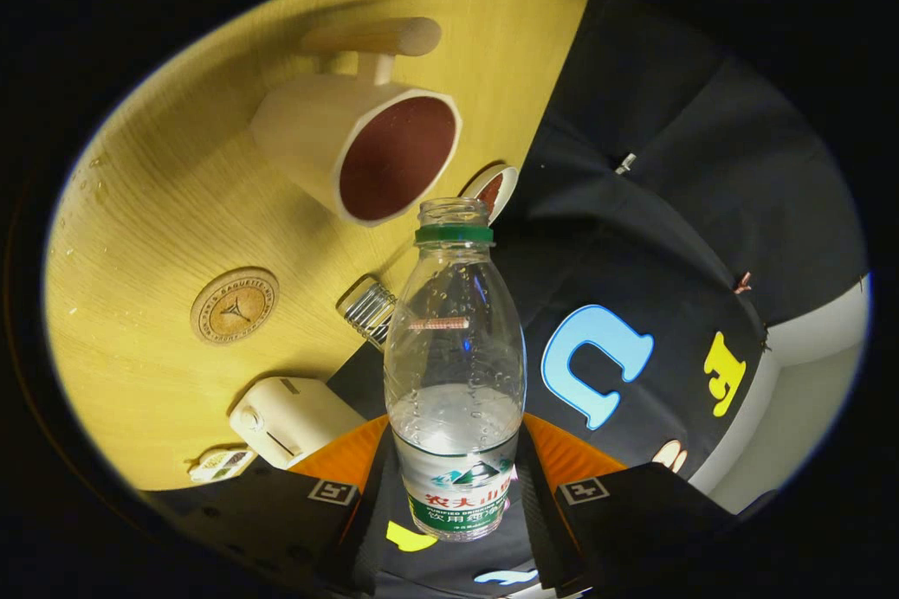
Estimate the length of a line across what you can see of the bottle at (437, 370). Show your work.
Real span ≈ 5.5 cm
Endpoints: (385, 372), (525, 368)
Span in the image = √((525 − 385)² + (372 − 368)²) = 140 px
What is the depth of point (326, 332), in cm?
39.4
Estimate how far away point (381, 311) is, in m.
0.385
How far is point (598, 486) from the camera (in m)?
0.061
